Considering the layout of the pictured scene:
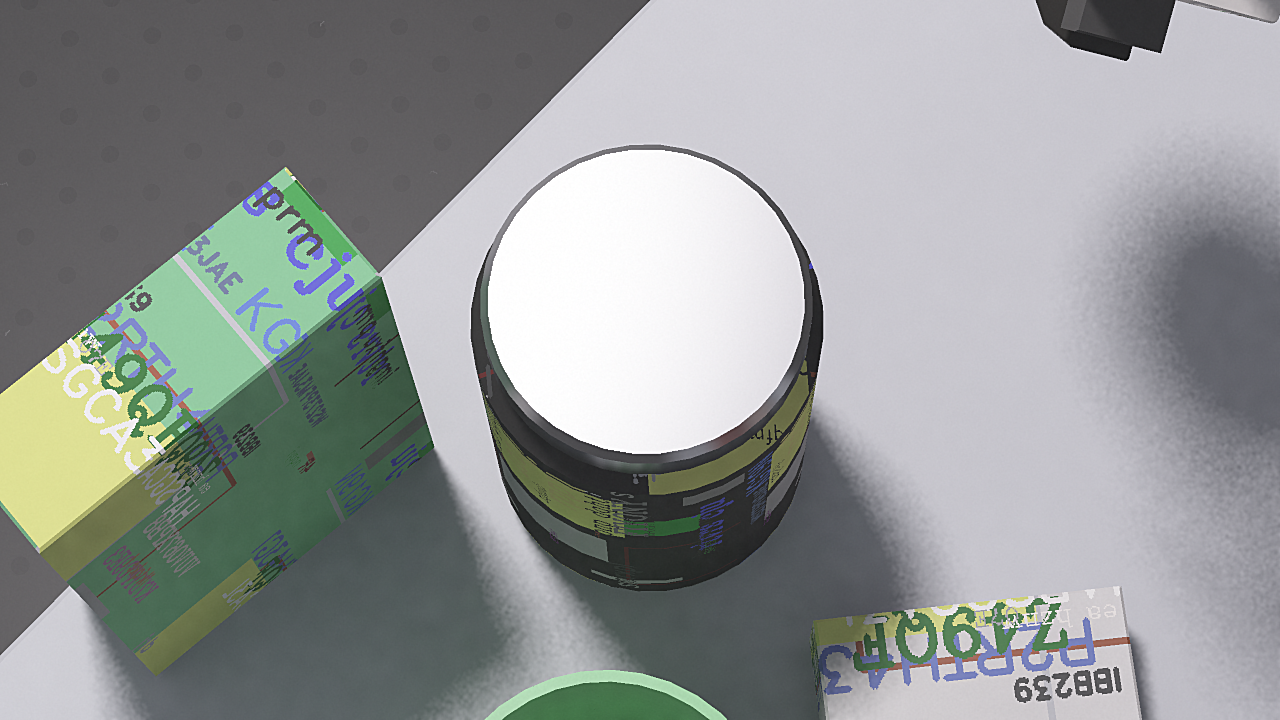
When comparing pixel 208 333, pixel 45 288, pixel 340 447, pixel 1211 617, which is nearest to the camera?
pixel 208 333

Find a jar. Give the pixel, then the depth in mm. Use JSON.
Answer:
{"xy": [648, 364], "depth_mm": 758}

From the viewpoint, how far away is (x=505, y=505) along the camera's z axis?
90.0cm

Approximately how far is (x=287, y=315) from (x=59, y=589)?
3.047 feet

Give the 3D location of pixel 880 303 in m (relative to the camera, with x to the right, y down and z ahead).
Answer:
(0.069, -0.016, 0.914)

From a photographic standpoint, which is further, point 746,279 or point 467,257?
point 467,257

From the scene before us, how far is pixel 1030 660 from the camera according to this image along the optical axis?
2.808 feet

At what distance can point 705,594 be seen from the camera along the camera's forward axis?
0.893 m

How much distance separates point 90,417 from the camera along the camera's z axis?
733mm

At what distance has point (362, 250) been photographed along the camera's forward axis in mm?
1678

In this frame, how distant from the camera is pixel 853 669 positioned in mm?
856

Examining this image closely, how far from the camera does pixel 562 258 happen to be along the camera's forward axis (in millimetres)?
765

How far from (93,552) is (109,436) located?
37 mm

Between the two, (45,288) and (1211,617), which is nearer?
(1211,617)

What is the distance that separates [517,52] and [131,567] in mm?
947

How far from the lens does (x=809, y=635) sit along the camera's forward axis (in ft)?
2.918

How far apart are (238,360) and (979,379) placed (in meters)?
0.255

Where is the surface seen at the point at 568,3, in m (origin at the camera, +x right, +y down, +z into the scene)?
(-0.038, -0.190, 1.713)
